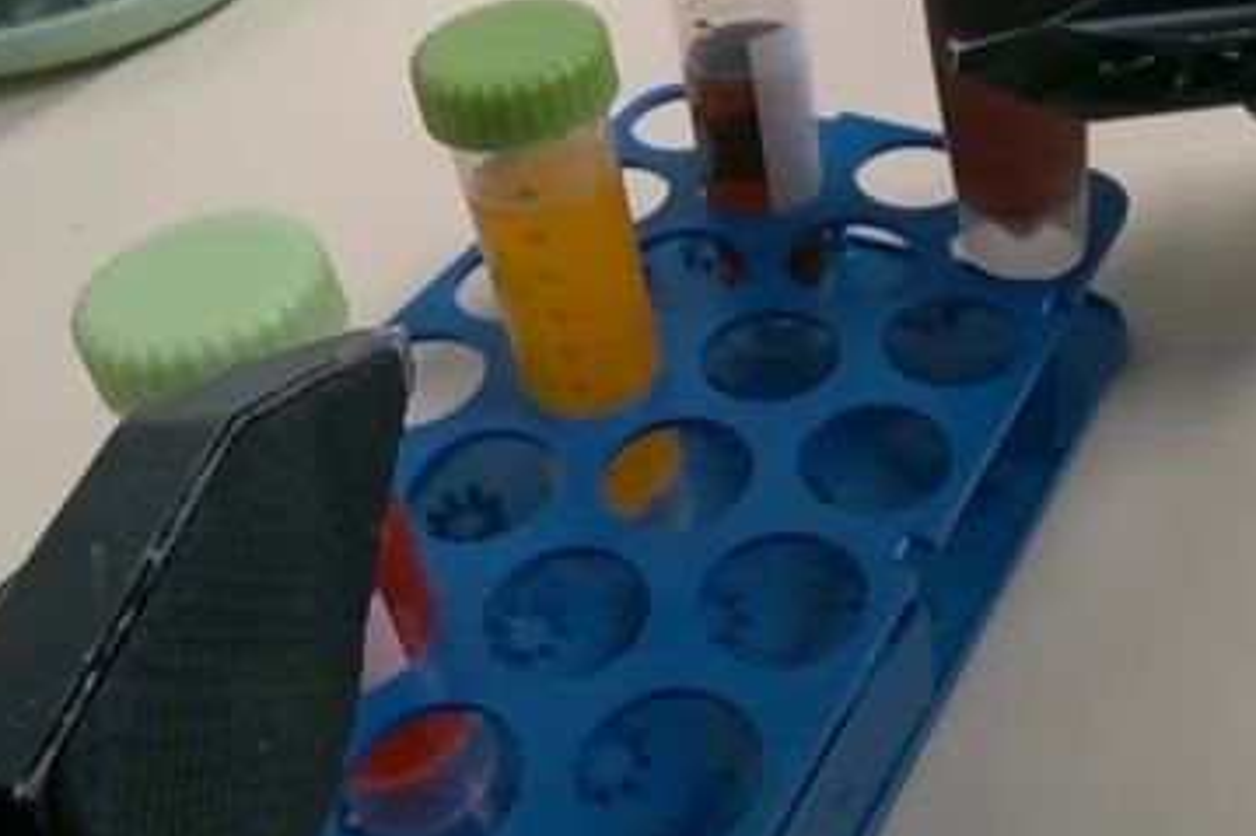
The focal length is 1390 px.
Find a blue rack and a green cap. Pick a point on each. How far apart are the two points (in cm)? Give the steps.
Blue rack: at (666, 704), depth ≈ 21.1 cm
Green cap: at (509, 75), depth ≈ 22.2 cm
Gap across the image ≈ 10.1 cm
Depth gap = 22.2 - 21.1 = 1.1 cm
Straight-line distance = √(gap across the image² + depth gap²) = √(10.1² + 1.1²) = 10.2 cm
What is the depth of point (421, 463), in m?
0.256
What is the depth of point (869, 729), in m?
0.218
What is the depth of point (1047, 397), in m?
0.286
